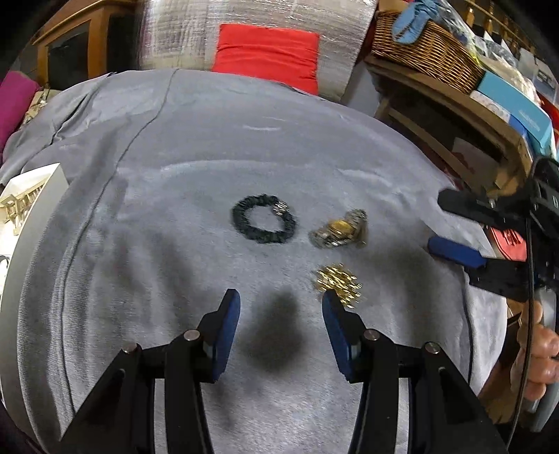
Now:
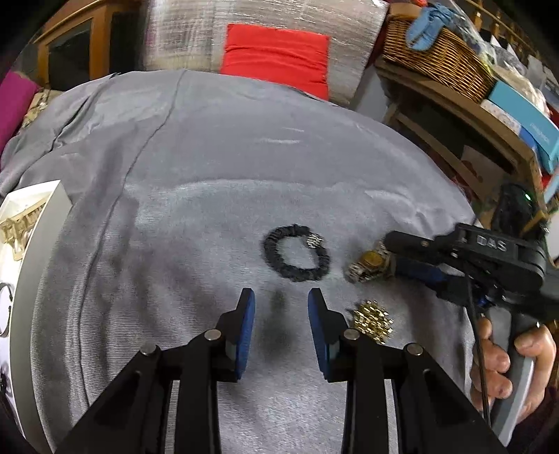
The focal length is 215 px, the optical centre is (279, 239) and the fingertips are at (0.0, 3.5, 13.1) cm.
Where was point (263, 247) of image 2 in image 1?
[232, 213]
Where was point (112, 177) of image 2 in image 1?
[106, 162]
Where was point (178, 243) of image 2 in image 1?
[158, 213]
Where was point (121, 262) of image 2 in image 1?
[108, 231]
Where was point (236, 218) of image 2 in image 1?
[211, 191]
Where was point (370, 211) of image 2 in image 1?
[342, 187]
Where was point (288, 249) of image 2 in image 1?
[256, 216]
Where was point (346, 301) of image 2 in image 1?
[311, 263]
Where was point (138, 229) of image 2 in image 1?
[125, 204]
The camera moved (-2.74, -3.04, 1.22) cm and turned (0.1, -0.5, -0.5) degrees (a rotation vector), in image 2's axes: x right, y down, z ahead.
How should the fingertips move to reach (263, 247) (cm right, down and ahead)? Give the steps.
Match in image 1: (232, 213)
Lens distortion: small
With the camera's turn undone = (232, 213) rotated by (-0.1, 0.5, 0.5) degrees = (234, 213)
Shift in y = 213 - 247 = -34 px
Pixels from centre = 213 - 239 = -26 px
Depth = (focal length * move down - pixels from centre * move ahead) / shift = (215 * (-3.04) - (-26) * 1.22) / (-34) = (-653.6 - (-31.72)) / (-34) = -621.88 / (-34) = 18.3 cm
Right of the camera = (x - centre x) * depth / focal length = (263 - 279) * 18.3 / 215 = -1.4 cm
Down from the camera = (y - centre y) * depth / focal length = (247 - 239) * 18.3 / 215 = 0.7 cm
Offset = (right, down, depth) - fingertips = (-1.4, 0.7, 18.3) - (0.0, 3.5, 13.1) = (-1.4, -2.8, 5.2) cm
Would the fingertips close on that exact spot? no
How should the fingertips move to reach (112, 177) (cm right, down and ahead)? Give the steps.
Match in image 1: (106, 162)
Lens distortion: too large to triangulate
Estimated depth ≈ 20.0 cm
Right of the camera ≈ -20.8 cm
Down from the camera ≈ -7.8 cm
Offset = (right, down, depth) - fingertips = (-20.8, -7.8, 20.0) - (0.0, 3.5, 13.1) = (-20.8, -11.3, 6.9) cm
Would the fingertips close on that exact spot? no
